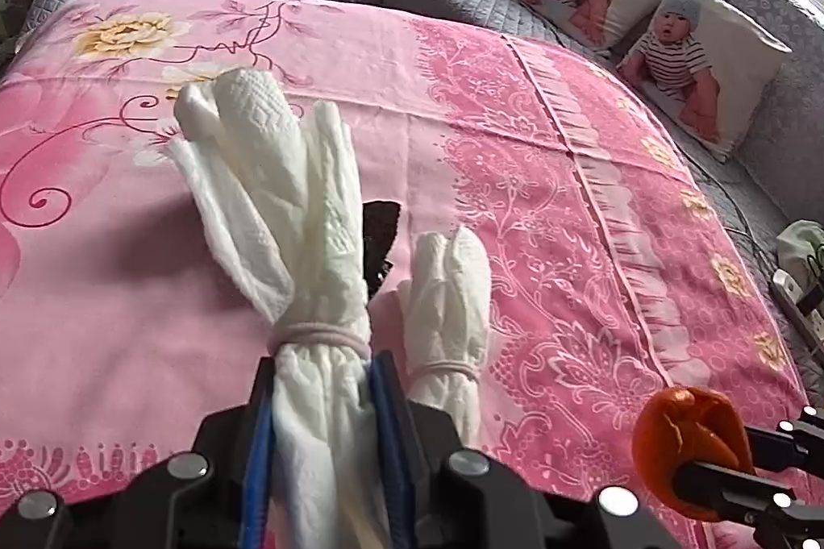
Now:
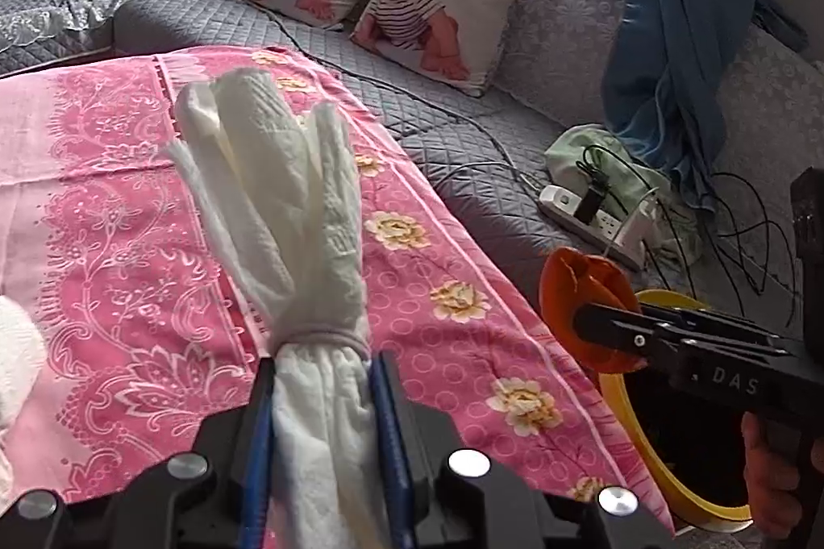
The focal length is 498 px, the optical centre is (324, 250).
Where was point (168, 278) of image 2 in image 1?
[574, 259]
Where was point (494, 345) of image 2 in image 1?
[788, 396]
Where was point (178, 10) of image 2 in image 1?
out of view
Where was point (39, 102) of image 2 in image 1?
[400, 39]
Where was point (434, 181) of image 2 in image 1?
hidden
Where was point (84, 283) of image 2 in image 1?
[497, 238]
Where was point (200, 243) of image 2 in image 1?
[594, 234]
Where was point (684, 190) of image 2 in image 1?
out of view
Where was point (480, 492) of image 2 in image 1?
on the gripper
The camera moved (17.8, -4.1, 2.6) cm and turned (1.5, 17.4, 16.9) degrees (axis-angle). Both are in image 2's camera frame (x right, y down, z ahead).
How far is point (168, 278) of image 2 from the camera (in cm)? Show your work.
Match in image 1: (574, 259)
Lens distortion: too large to triangulate
Estimated depth ≈ 33.3 cm
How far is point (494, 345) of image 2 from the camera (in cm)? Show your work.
Match in image 1: (788, 396)
Lens distortion: too large to triangulate
Estimated depth ≈ 31.9 cm
